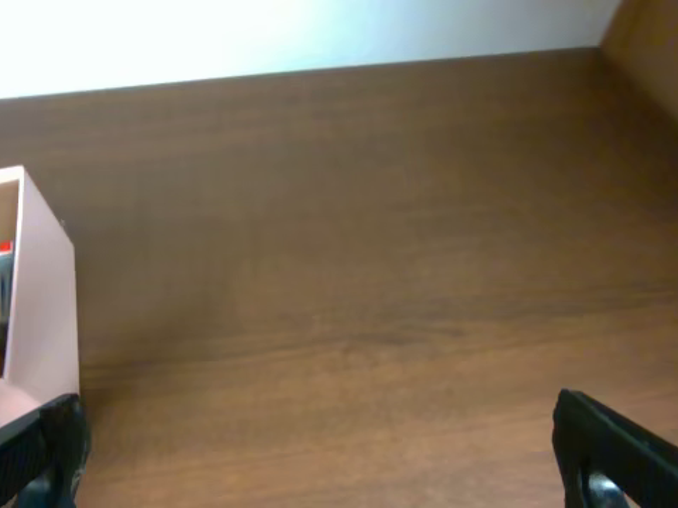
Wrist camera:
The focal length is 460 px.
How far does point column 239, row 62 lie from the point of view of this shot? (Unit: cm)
Roughly 60.2 centimetres from the viewpoint.
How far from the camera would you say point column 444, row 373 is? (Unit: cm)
The camera is 36.8 centimetres from point column 444, row 373.
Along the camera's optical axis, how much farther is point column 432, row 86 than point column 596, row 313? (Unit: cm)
Looks like 20.8 centimetres.
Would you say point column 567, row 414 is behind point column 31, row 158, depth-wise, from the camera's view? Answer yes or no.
no
